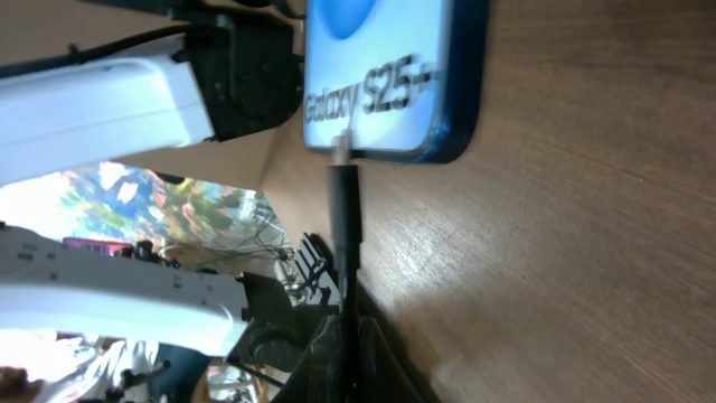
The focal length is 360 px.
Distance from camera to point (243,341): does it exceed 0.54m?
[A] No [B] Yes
[A]
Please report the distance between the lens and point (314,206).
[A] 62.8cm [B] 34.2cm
[A]
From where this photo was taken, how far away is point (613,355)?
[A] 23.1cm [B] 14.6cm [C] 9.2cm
[A]
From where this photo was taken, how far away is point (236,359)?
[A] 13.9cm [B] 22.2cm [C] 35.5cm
[C]
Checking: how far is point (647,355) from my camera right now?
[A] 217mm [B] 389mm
[A]
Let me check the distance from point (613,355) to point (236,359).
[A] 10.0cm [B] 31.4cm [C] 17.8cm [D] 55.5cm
[B]
